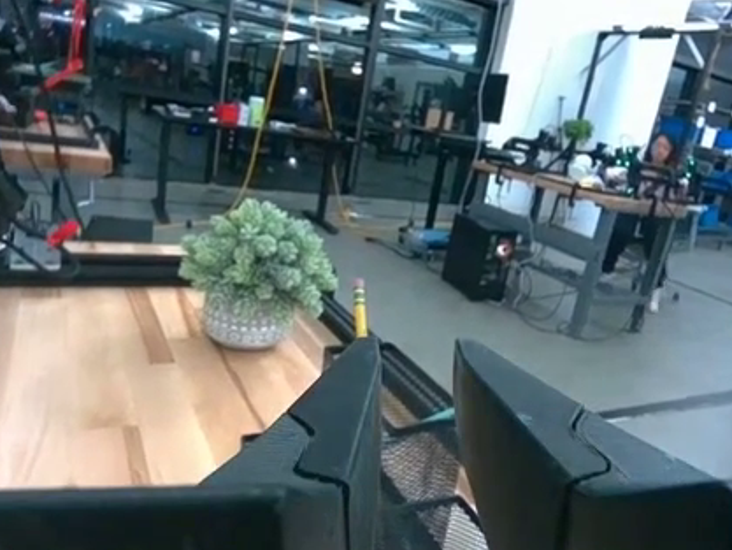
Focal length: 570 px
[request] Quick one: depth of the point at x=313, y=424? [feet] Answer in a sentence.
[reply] I'd estimate 0.2 ft.
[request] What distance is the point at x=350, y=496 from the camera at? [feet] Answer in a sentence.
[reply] I'd estimate 0.2 ft.
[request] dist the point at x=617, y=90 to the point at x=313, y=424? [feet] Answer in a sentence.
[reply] They're about 16.1 ft apart.
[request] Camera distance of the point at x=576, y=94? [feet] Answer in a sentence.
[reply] The point at x=576, y=94 sits about 15.0 ft away.
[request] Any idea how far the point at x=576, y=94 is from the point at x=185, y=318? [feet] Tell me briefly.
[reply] About 15.2 ft.
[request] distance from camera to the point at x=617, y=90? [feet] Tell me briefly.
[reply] Close to 14.2 ft.
